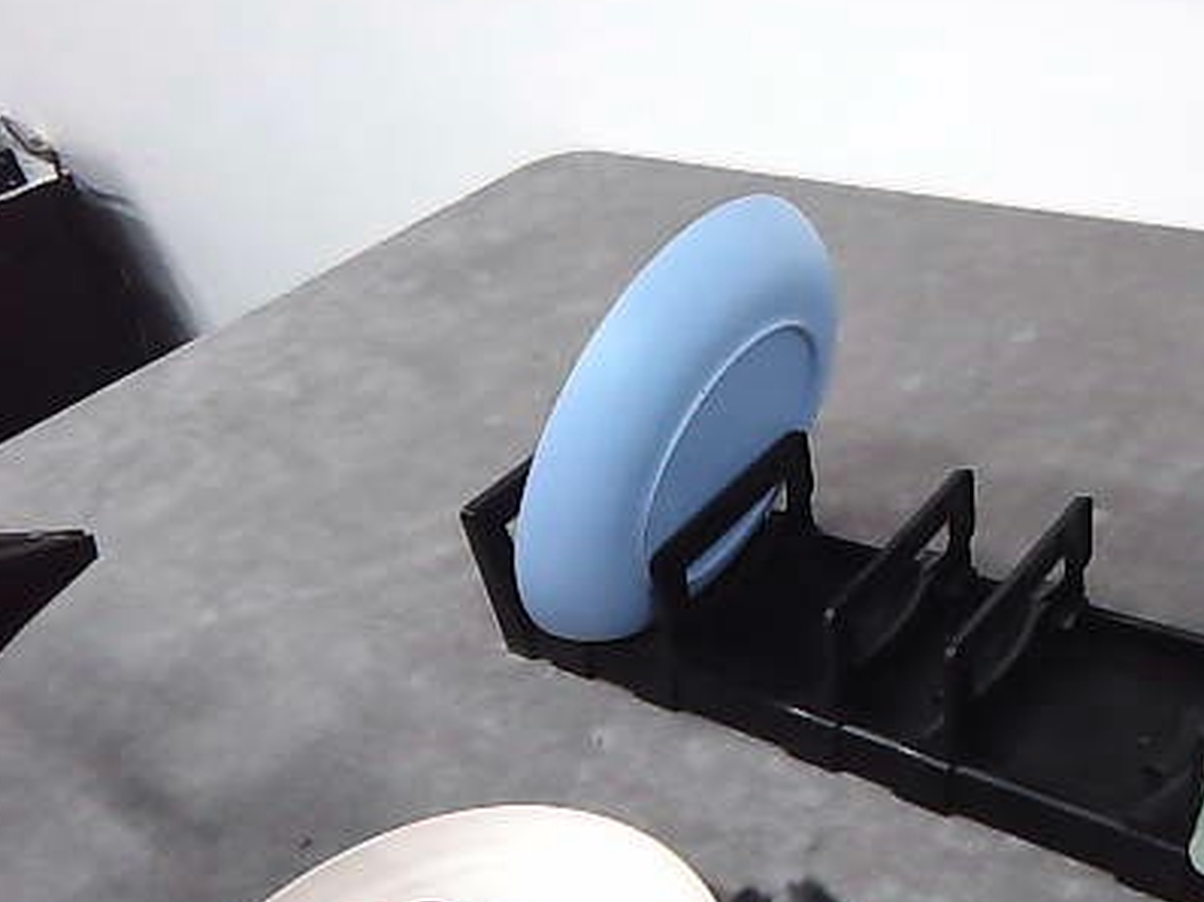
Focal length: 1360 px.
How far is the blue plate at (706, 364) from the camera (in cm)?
52.8
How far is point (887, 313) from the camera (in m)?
0.827
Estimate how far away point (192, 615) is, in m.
0.691
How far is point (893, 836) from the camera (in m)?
0.505
